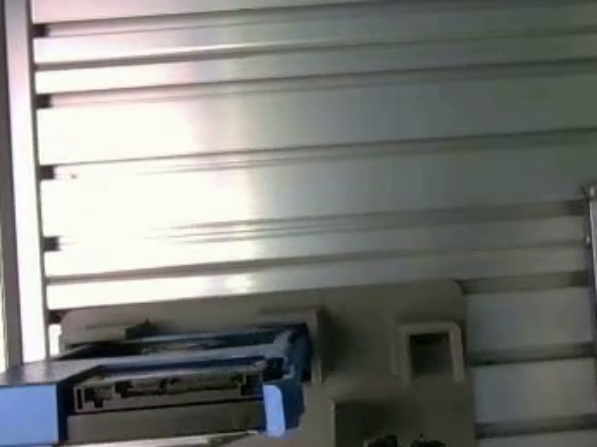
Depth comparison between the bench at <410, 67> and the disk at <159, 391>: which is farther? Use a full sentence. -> In this photo, of the bench at <410, 67> and the disk at <159, 391>, the more distant one is the bench.
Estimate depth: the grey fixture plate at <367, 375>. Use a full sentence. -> As far as I can tell, the grey fixture plate at <367, 375> is 36.5 centimetres from the camera.
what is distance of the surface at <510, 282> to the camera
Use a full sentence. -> The surface at <510, 282> appears at a camera distance of 36.8 centimetres.
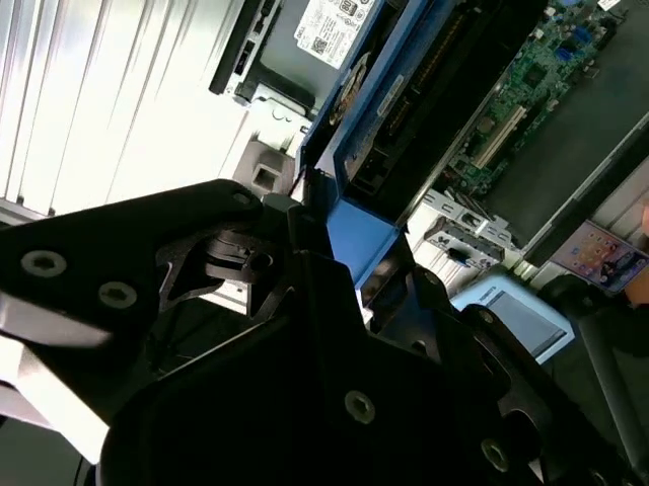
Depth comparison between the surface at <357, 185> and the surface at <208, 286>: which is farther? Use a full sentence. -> In this photo, of the surface at <357, 185> and the surface at <208, 286>, the more distant one is the surface at <357, 185>.
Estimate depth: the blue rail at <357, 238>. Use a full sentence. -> As far as I can tell, the blue rail at <357, 238> is 12.5 centimetres from the camera.
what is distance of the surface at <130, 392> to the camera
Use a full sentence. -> The surface at <130, 392> appears at a camera distance of 6.3 centimetres.
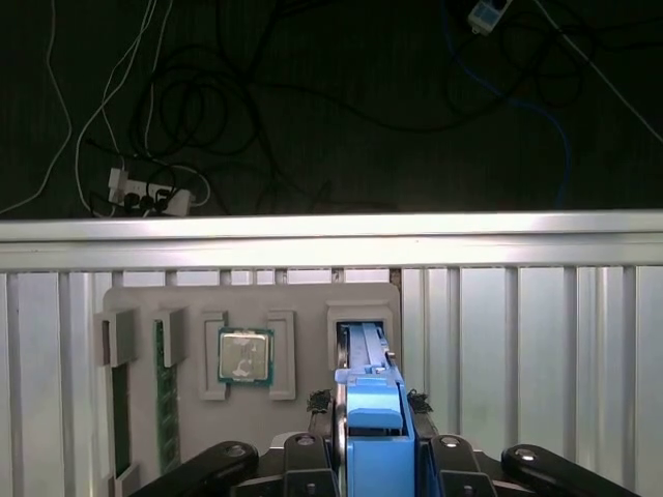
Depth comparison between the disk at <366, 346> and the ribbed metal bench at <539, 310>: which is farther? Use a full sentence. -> In this photo, of the disk at <366, 346> and the ribbed metal bench at <539, 310>, the more distant one is the ribbed metal bench.
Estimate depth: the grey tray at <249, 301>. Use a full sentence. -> As far as I can tell, the grey tray at <249, 301> is 27.9 centimetres from the camera.
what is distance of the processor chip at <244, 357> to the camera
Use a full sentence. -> The processor chip at <244, 357> appears at a camera distance of 26.8 centimetres.
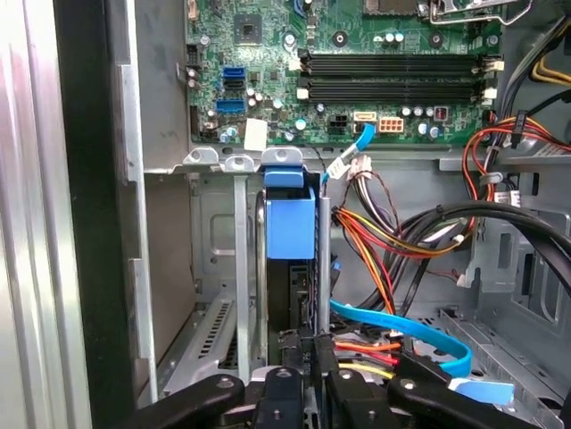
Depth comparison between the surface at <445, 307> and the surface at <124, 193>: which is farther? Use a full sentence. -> In this photo, of the surface at <445, 307> and the surface at <124, 193>, the more distant one is the surface at <445, 307>.
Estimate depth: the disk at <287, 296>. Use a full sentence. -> As far as I can tell, the disk at <287, 296> is 16.2 centimetres from the camera.
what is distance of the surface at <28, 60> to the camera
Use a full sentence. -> The surface at <28, 60> appears at a camera distance of 29.4 centimetres.
